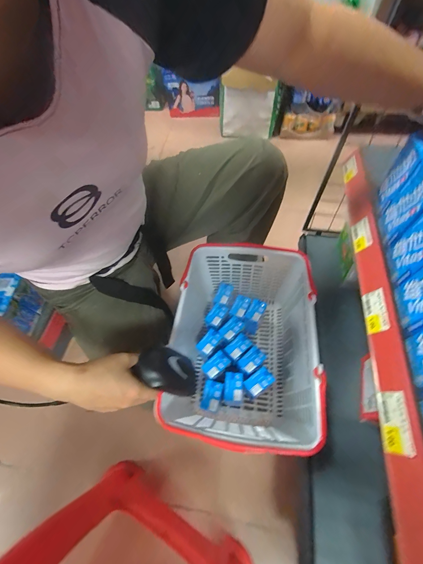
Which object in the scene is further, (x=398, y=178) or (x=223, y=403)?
(x=223, y=403)

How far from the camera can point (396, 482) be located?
0.251m

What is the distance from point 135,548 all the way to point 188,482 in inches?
9.29

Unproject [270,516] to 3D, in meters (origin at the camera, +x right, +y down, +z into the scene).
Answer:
(0.133, 0.530, 0.542)

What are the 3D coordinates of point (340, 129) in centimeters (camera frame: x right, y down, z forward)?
(67.3, -79.6, 124.5)

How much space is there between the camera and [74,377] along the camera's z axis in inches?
11.83

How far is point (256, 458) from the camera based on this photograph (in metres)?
0.627

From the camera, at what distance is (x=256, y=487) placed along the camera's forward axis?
58.1cm

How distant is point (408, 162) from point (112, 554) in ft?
3.306

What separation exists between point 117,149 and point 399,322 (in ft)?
1.258

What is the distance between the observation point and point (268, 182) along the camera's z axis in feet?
1.625

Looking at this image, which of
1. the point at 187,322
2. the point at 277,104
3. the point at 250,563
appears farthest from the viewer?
the point at 277,104

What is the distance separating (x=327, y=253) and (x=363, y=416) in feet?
1.343

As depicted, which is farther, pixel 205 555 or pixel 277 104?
pixel 277 104

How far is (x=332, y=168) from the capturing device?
0.567 meters

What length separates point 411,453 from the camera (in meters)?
0.244

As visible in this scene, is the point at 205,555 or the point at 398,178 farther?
the point at 205,555

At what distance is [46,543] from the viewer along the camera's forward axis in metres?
0.326

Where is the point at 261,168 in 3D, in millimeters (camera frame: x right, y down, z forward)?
(101, -230, 482)

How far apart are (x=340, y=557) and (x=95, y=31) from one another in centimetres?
73.4

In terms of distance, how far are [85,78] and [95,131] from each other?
3.7cm

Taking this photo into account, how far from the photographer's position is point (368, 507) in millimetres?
431

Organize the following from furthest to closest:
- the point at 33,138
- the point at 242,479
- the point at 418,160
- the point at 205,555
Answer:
the point at 242,479 > the point at 205,555 > the point at 418,160 > the point at 33,138
